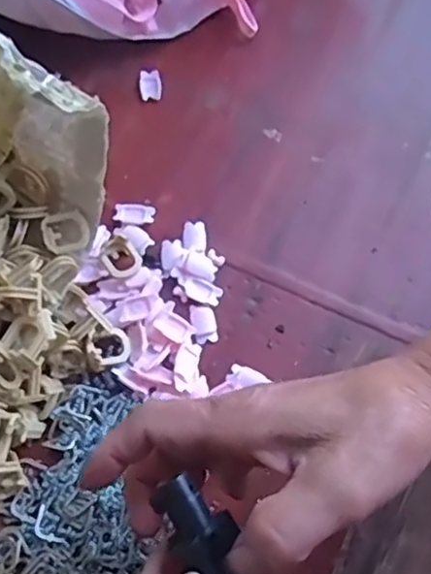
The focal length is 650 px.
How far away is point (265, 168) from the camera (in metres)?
0.424

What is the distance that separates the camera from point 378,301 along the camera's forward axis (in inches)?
15.27

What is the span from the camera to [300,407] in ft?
0.737

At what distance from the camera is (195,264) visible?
38.7 cm

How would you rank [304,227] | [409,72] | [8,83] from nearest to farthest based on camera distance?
[8,83]
[304,227]
[409,72]

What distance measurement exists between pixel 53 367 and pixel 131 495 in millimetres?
125

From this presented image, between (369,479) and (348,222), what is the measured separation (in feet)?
0.754

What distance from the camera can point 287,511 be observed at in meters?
0.201

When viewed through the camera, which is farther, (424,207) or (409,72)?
(409,72)

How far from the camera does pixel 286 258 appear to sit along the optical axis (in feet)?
1.310

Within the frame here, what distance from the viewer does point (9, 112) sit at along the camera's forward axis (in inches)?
11.00

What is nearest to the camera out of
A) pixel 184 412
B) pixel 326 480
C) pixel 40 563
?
pixel 326 480

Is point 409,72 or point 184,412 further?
point 409,72

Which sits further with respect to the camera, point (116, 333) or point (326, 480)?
point (116, 333)

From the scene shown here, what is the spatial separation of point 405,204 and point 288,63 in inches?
5.34

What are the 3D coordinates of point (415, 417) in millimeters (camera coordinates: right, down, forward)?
(68, 44, 219)

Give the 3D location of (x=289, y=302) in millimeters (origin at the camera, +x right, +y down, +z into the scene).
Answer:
(44, 10, 386)

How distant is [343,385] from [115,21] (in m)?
0.309

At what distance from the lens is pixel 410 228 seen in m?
0.409

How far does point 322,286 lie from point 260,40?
0.195 m

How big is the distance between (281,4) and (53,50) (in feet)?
0.571

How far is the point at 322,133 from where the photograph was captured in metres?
0.441

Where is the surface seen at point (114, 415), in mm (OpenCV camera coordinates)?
(-55, 70, 350)
